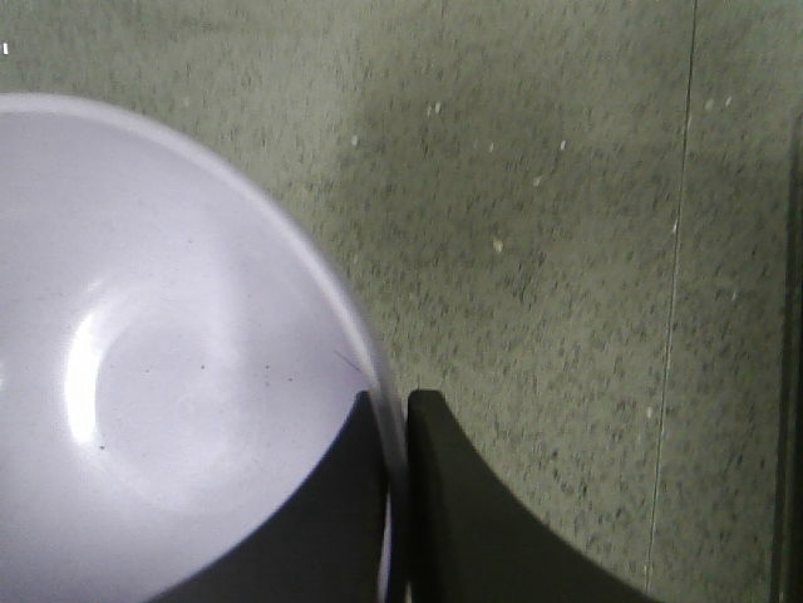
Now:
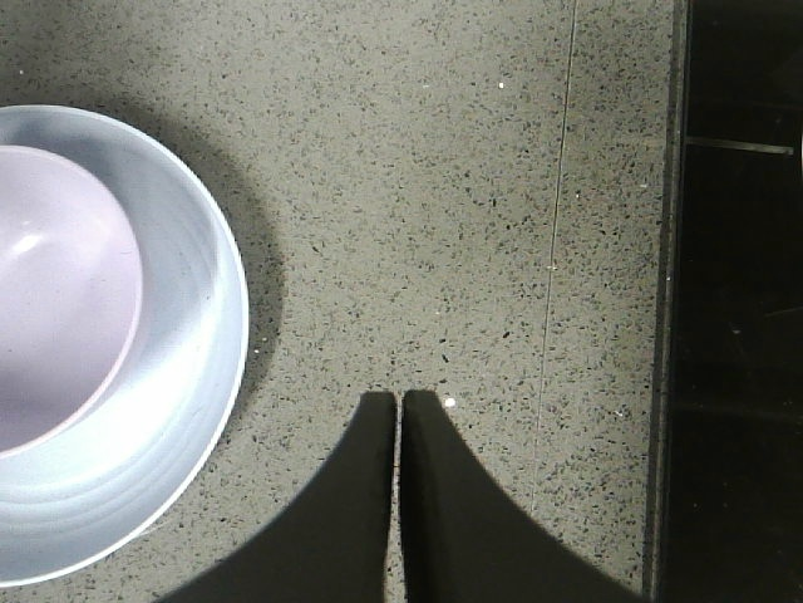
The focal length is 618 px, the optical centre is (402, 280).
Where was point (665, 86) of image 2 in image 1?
[777, 371]
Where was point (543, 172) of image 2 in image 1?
[640, 465]
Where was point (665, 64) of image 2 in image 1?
[777, 346]
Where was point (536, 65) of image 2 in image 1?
[631, 339]
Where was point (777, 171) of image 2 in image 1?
out of view
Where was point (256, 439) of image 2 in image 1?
out of view
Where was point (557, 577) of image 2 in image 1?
on the gripper
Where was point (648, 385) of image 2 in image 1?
out of view
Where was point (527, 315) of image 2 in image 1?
out of view
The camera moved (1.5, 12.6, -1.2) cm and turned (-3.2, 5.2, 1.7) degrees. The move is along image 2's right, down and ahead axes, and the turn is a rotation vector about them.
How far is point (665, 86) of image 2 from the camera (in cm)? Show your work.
Same point in image 1: (777, 371)
Lens distortion: small
Corrected for the turn = (777, 371) rotated by (3.2, -5.2, -1.7) degrees = (704, 323)
Disparity in y = 323 - 86 = 237 px
Pixels from centre = 323 - 280 = 43 px
Depth = (focal length · move down - pixels from centre · move ahead) / disparity = (618 · 12.6 - 43 · (-1.2)) / 237 = (7786.8 - (-51.6)) / 237 = 7838.4 / 237 = 33.1 cm
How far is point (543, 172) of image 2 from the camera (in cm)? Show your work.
Same point in image 1: (640, 465)
Lens distortion: small
Corrected for the turn = (640, 465) rotated by (3.2, -5.2, -1.7) degrees = (579, 417)
Disparity in y = 417 - 172 = 245 px
Pixels from centre = 417 - 280 = 137 px
Depth = (focal length · move down - pixels from centre · move ahead) / disparity = (618 · 12.6 - 137 · (-1.2)) / 245 = (7786.8 - (-164.4)) / 245 = 7951.2 / 245 = 32.5 cm
